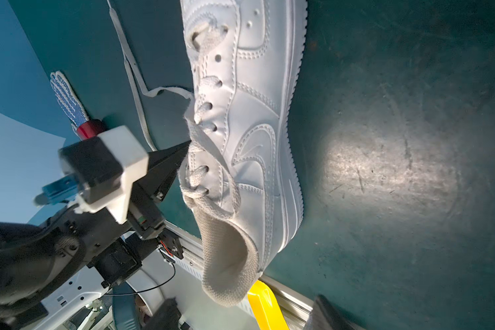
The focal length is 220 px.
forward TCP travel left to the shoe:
8.6 cm
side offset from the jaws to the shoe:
Right 0.4 cm
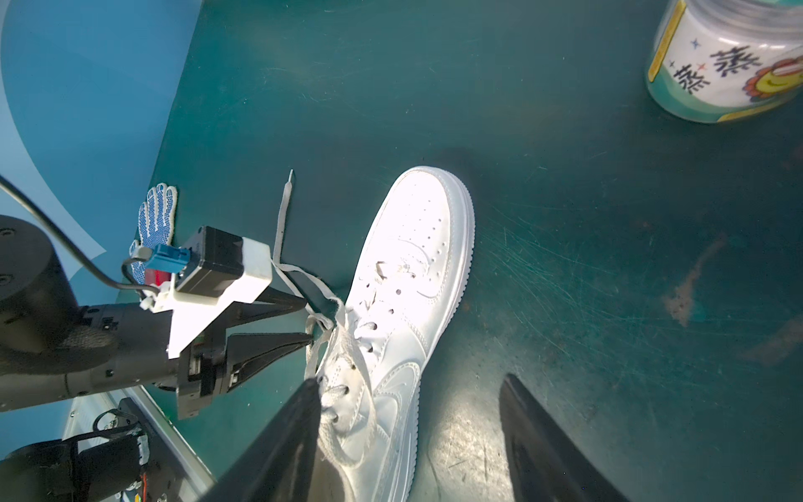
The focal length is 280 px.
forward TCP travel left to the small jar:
10.0 cm
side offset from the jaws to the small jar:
Right 16.6 cm
